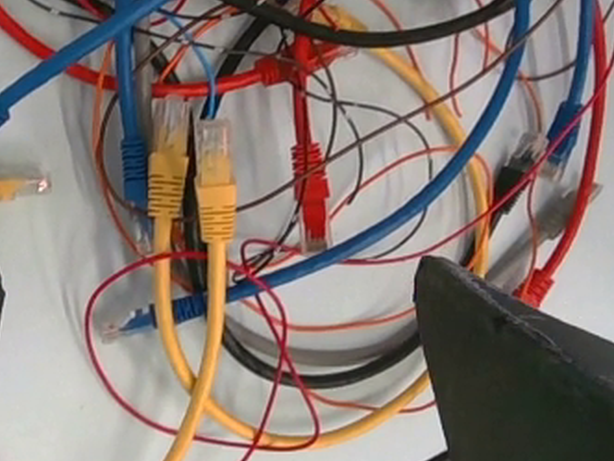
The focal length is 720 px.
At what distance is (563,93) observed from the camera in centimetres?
40.6

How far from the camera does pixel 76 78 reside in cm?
26.3

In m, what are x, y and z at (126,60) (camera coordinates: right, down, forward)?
(-0.064, -0.061, 0.249)

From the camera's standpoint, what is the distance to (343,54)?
300mm

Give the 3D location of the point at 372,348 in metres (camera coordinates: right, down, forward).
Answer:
(0.030, 0.056, 0.353)

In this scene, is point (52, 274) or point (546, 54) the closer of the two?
point (52, 274)

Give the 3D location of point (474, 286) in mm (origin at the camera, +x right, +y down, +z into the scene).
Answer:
(28, 9, 127)

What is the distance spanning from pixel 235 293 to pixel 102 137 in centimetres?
7.6

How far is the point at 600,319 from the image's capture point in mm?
442

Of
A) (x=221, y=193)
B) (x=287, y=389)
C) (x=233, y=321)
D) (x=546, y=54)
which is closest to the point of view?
(x=221, y=193)

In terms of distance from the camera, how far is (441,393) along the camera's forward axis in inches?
5.55

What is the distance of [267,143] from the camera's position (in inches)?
12.23

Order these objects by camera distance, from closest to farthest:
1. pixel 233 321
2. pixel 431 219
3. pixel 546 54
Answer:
pixel 233 321, pixel 431 219, pixel 546 54

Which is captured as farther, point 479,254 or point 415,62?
point 479,254

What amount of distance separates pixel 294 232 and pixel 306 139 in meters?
0.059

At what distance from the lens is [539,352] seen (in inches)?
3.92

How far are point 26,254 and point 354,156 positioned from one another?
0.500 ft

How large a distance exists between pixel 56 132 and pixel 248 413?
14.8 cm

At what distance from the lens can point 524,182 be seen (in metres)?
0.369

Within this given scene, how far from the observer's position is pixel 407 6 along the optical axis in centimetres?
34.2

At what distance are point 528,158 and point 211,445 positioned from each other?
8.30 inches

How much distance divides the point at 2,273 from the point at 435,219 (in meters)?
0.207
